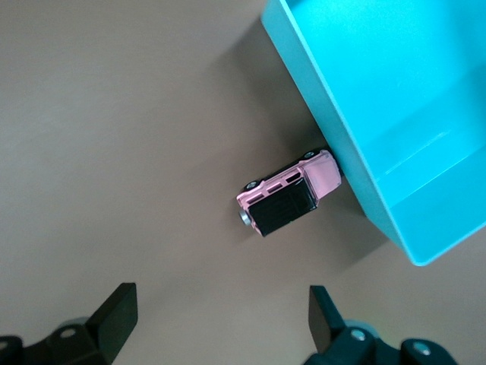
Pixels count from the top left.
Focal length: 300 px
Question: Quick check: width of the pink jeep toy? Use cm. Reply in plain English.
Answer: My estimate is 5.9 cm.

Question: What is the distance between the camera and the pink jeep toy? Use cm. Reply in plain English.
Answer: Estimated at 32.3 cm.

Question: real length of the pink jeep toy? Use cm. Reply in plain English.
Answer: About 13.0 cm.

